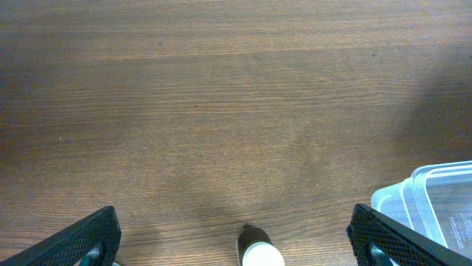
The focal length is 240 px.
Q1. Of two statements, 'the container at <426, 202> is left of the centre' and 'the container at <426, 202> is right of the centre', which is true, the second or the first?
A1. the second

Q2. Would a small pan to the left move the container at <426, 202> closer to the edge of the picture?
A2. yes

